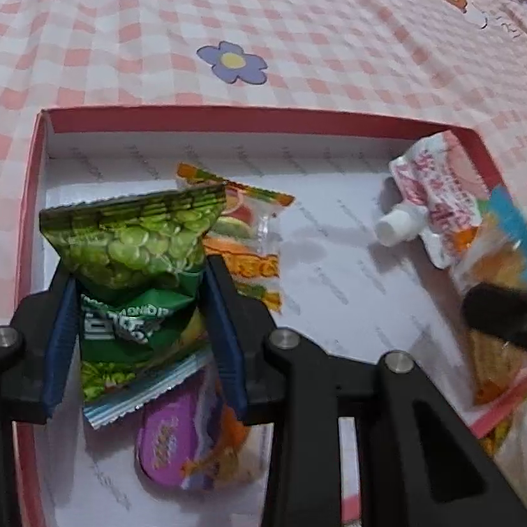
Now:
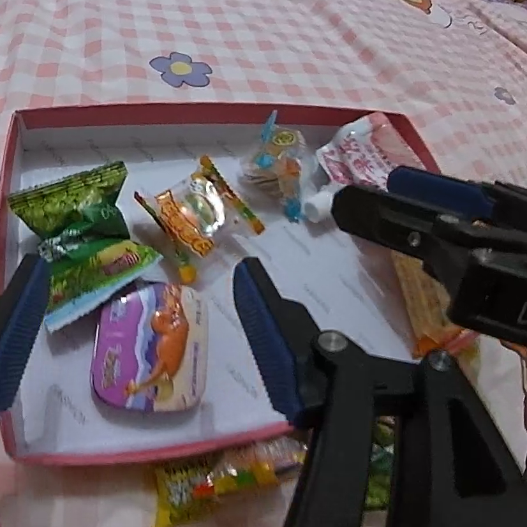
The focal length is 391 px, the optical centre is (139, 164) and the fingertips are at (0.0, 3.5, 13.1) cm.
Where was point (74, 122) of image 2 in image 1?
[115, 126]
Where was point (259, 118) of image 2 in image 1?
[335, 128]
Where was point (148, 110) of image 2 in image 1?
[206, 114]
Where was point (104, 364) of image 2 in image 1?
[155, 441]
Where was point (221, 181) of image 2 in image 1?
[287, 200]
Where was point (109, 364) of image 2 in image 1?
[162, 440]
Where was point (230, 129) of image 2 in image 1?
[300, 140]
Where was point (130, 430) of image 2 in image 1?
[184, 513]
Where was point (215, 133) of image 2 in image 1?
[281, 143]
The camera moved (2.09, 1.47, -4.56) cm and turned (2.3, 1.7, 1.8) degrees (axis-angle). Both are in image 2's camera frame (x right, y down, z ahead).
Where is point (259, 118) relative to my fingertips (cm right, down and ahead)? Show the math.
Same point in image 1: (335, 128)
Lens distortion: too large to triangulate
Depth by eye ≈ 23.7 cm
Right of the camera ≈ 7.6 cm
Down from the camera ≈ -2.9 cm
From the fingertips = (right, down, depth) - fingertips = (7.6, -2.9, 23.7) - (0.0, 3.5, 13.1) = (7.6, -6.4, 10.6) cm
Would closing now pinch that exact spot? no
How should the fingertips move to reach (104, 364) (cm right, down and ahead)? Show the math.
Same point in image 1: (155, 441)
Lens distortion: too large to triangulate
Depth by eye ≈ 14.4 cm
Right of the camera ≈ -1.4 cm
Down from the camera ≈ 8.2 cm
From the fingertips = (right, down, depth) - fingertips = (-1.4, 8.2, 14.4) - (0.0, 3.5, 13.1) = (-1.4, 4.7, 1.3) cm
Would closing now pinch that exact spot? no
